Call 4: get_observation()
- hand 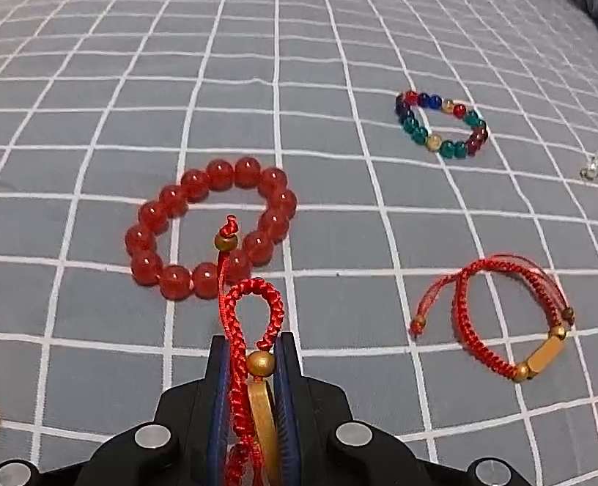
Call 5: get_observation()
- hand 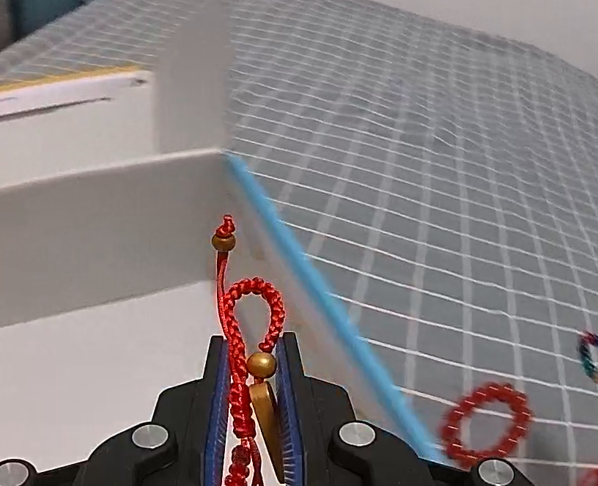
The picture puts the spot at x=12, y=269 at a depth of 253 mm.
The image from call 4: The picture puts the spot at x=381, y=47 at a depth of 345 mm.
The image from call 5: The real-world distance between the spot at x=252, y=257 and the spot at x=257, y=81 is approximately 512 mm.
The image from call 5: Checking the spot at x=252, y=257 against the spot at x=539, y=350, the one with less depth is the spot at x=252, y=257.
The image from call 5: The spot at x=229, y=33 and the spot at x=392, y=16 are 434 mm apart.
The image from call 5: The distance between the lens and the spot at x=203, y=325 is 321 mm.
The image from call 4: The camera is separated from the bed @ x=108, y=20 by 317 mm.
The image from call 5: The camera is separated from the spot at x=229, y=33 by 847 mm.
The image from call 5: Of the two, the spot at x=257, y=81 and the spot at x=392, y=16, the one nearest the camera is the spot at x=257, y=81.
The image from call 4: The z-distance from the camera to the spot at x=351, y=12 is 389 mm.
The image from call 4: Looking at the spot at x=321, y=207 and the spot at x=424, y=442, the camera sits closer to the spot at x=424, y=442.
